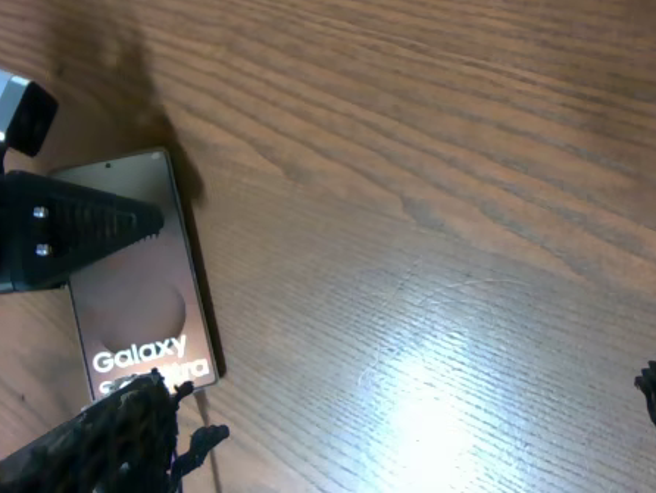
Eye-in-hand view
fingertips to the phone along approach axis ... 20.4 centimetres
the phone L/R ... left
